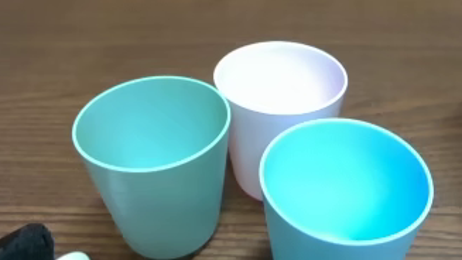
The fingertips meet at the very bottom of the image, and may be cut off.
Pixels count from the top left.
> Check whether the end effector's approach axis comes within 49 millimeters of the teal cup @ (150, 127).
No.
> How far past the fingertips, in the pointing direction, is the teal cup @ (150, 127) (millimeters)?
165 millimeters.
